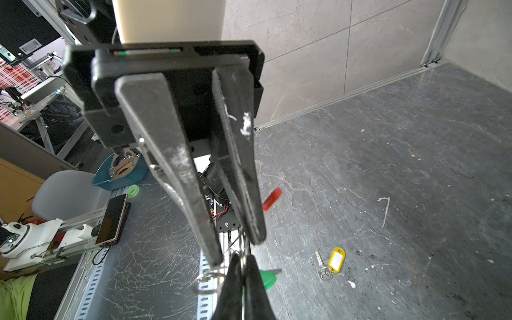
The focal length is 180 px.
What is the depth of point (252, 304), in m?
0.06
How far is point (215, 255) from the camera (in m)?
0.07
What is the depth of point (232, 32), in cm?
52.8
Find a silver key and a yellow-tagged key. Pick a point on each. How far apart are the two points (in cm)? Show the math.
Silver key: at (324, 272), depth ≈ 36.2 cm
Yellow-tagged key: at (336, 260), depth ≈ 36.4 cm
Difference across the image ≈ 3.4 cm
Depth difference = 36.4 − 36.2 = 0.2 cm
Straight-line distance = √(difference across the image² + depth difference²) = √(3.4² + 0.2²) = 3.4 cm
